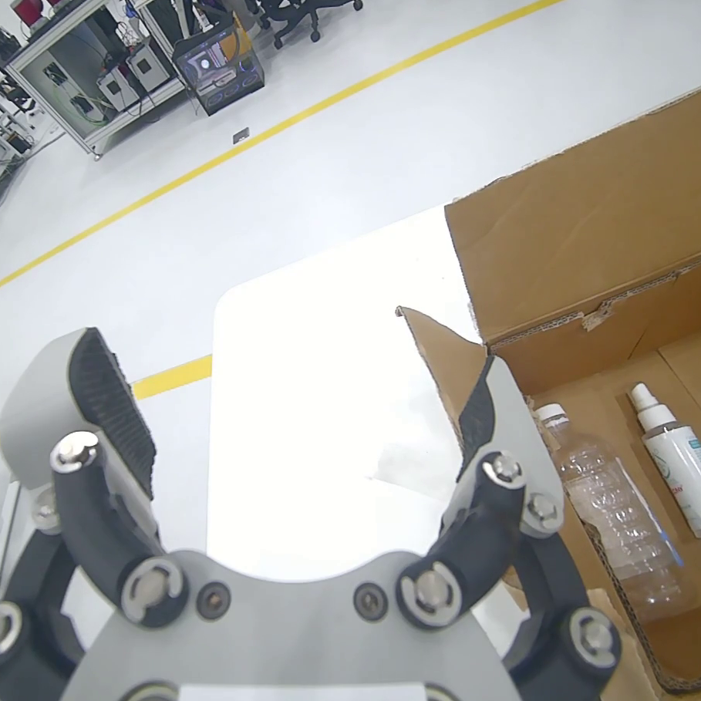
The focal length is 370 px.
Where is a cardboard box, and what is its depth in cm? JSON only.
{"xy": [643, 254], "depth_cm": 25.6}
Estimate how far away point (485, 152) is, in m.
1.423
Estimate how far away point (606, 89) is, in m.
1.342
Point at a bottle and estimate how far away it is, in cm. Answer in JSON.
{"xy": [602, 491], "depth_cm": 32.2}
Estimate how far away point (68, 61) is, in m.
2.689
